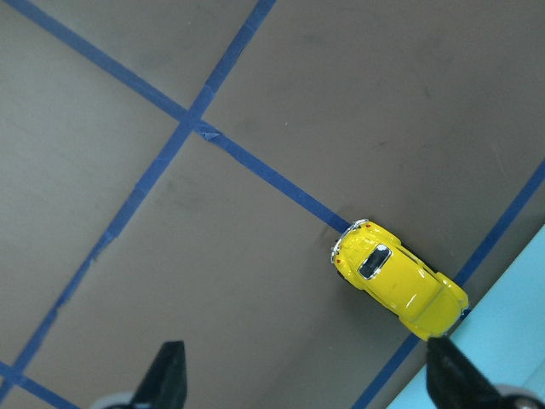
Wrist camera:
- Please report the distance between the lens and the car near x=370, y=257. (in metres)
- About 0.244 metres.
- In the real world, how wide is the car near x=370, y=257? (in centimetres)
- About 3.8 centimetres.
